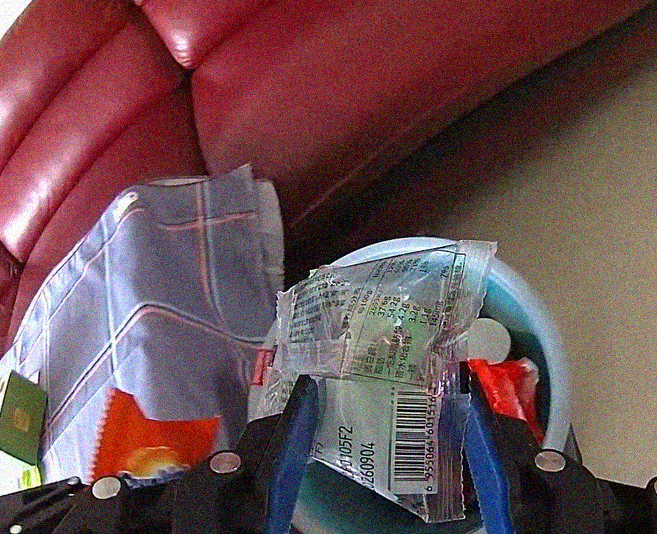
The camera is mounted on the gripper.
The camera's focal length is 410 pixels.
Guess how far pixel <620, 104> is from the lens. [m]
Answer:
Close to 0.705 m.
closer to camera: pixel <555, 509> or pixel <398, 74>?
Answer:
It's pixel <555, 509>.
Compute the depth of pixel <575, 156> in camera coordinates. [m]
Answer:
Its depth is about 0.711 m.
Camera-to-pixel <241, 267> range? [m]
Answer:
Pixel <241, 267> sits about 0.492 m away.
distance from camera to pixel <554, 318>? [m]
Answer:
About 0.603 m.
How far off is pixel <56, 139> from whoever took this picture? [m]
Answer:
About 0.827 m from the camera.
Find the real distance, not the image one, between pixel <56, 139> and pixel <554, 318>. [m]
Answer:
Straight line: 1.163 m.
